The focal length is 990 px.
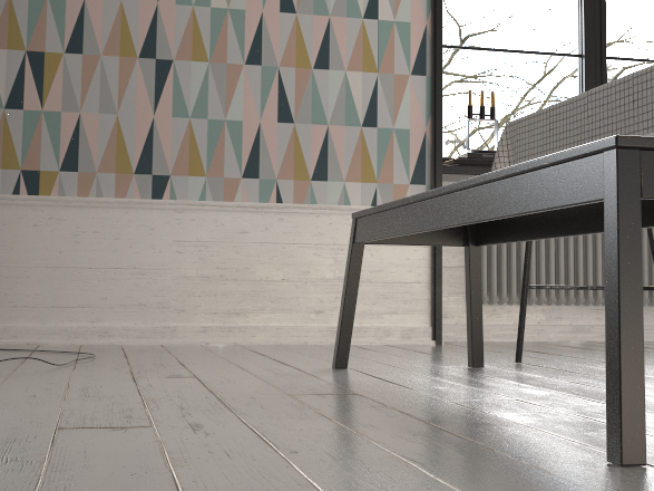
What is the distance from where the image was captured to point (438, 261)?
4.33m

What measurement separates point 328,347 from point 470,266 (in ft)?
3.85

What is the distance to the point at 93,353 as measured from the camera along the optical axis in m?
3.51

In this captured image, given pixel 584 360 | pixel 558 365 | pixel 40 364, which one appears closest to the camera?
pixel 40 364

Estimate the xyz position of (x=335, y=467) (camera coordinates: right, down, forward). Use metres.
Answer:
(0.01, 0.29, 1.29)

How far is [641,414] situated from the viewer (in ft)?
4.40

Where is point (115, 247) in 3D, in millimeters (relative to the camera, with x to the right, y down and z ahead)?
(-870, 6, 4056)

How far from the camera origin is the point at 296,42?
4.27 meters

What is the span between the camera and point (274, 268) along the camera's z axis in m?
4.20

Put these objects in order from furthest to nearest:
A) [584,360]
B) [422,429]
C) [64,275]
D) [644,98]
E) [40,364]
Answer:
[64,275] → [584,360] → [40,364] → [644,98] → [422,429]

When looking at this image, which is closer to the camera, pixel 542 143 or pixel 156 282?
pixel 542 143

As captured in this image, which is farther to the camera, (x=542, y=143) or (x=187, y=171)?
(x=187, y=171)

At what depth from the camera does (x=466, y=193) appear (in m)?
2.01

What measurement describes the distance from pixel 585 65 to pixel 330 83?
4.44 ft

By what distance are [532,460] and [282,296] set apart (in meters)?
2.87

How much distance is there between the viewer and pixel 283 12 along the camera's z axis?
426 centimetres

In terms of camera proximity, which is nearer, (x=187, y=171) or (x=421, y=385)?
(x=421, y=385)

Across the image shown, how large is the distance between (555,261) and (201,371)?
2.48 m

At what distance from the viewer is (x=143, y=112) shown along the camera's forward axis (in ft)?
13.5

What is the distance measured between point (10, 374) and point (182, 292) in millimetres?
1492

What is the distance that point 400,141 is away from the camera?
4358 mm

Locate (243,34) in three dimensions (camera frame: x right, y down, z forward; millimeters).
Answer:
(-361, -913, 4219)

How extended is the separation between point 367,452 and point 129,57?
303 centimetres
